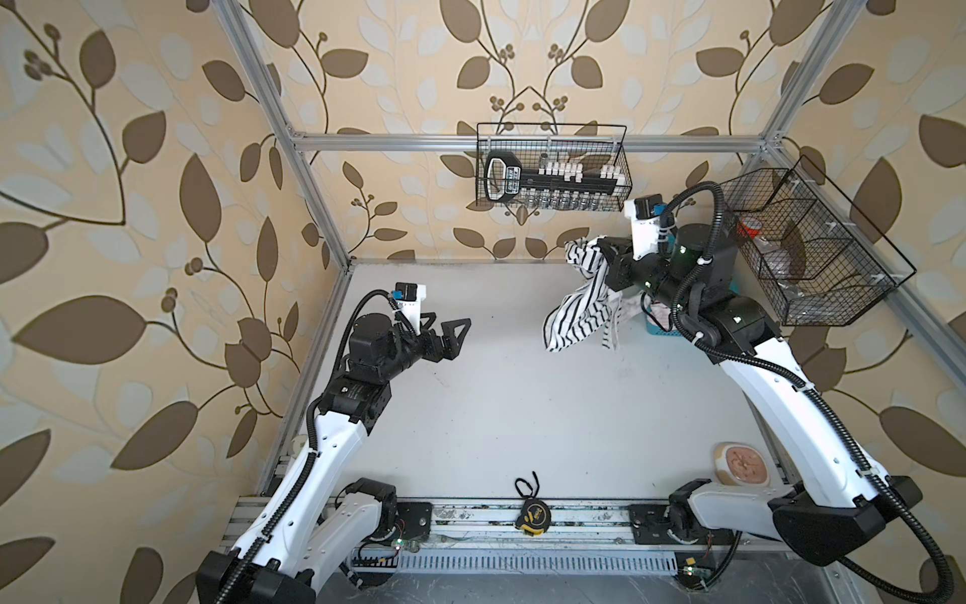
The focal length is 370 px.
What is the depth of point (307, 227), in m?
1.062
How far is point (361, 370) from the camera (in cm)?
56.5
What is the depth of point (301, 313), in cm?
101.3
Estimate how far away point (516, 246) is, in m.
1.223
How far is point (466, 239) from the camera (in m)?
1.197
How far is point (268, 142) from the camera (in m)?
0.883
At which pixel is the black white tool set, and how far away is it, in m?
(552, 184), 0.850 m
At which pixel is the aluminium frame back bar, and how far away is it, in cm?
(292, 143), 92.7 cm
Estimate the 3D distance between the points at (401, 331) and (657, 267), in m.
0.448
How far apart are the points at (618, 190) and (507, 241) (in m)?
0.431
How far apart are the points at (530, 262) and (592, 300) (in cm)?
59.2
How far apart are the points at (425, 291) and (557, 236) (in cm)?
65.4
